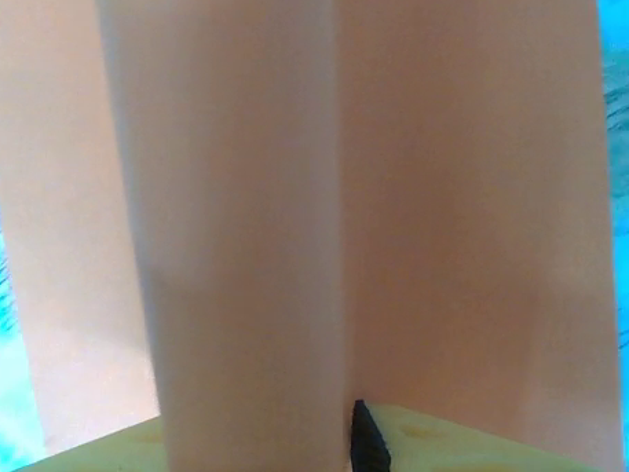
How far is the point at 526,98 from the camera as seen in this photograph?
0.262 feet

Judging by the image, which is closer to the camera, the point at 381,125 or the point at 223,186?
the point at 223,186

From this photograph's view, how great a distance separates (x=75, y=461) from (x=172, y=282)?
2.8 centimetres

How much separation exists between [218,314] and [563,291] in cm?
5.6

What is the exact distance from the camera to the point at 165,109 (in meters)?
0.059

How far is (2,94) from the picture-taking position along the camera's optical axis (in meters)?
0.099

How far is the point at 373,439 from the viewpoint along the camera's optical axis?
3.08 inches

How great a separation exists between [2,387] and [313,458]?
88 mm

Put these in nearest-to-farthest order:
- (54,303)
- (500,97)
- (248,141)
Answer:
(248,141), (500,97), (54,303)

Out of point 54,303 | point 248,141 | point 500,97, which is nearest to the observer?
point 248,141

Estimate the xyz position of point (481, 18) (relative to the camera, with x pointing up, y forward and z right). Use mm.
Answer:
(31, 78, 24)

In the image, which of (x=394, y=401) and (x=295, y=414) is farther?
(x=394, y=401)

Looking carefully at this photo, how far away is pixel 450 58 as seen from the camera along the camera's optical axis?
8.0 cm

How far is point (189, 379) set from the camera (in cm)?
6.6

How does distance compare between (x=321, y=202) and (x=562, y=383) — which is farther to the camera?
(x=562, y=383)

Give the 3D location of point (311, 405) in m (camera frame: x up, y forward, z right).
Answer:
(-0.022, 0.070, 0.000)

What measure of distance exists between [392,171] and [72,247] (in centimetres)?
6.5

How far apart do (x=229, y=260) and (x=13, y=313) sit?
0.255 feet

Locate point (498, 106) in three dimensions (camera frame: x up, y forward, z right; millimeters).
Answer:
(19, 81, 27)

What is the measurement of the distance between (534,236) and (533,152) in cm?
1.3

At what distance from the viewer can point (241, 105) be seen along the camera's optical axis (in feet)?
0.194

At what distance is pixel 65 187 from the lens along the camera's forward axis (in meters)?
0.102

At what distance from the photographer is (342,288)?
3.70 inches
